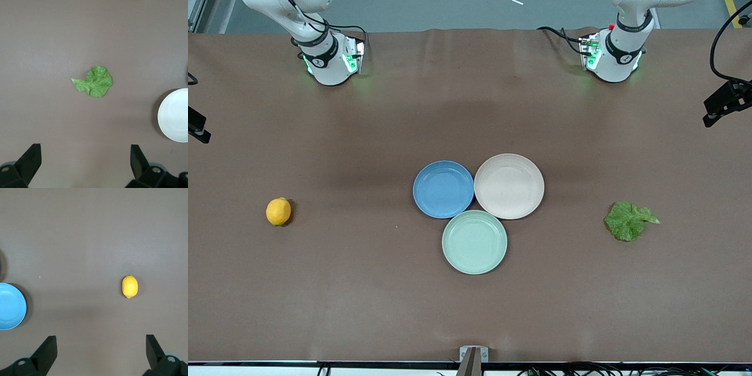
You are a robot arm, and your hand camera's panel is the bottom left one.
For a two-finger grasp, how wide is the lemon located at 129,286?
6.4 centimeters.
